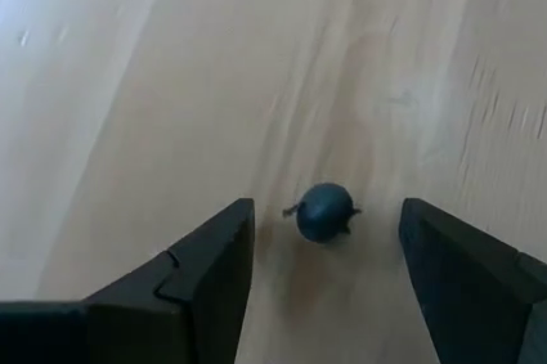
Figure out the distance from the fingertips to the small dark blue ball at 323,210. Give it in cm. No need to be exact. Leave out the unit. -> 1
